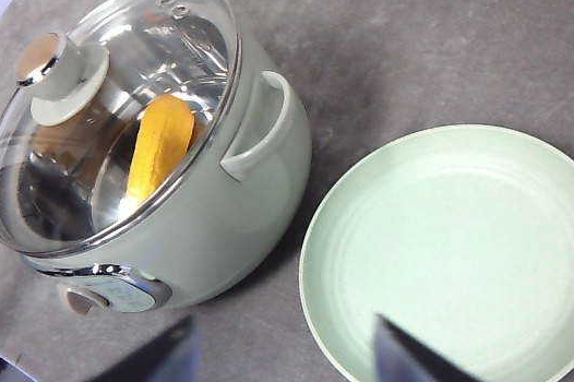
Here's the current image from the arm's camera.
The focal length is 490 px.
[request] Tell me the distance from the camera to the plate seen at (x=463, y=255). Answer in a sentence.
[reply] The z-distance from the camera to the plate seen at (x=463, y=255) is 339 mm.
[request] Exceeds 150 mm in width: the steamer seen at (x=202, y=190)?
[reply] yes
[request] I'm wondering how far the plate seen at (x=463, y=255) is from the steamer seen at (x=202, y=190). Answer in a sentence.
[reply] The plate seen at (x=463, y=255) lies at a distance from the steamer seen at (x=202, y=190) of about 182 mm.
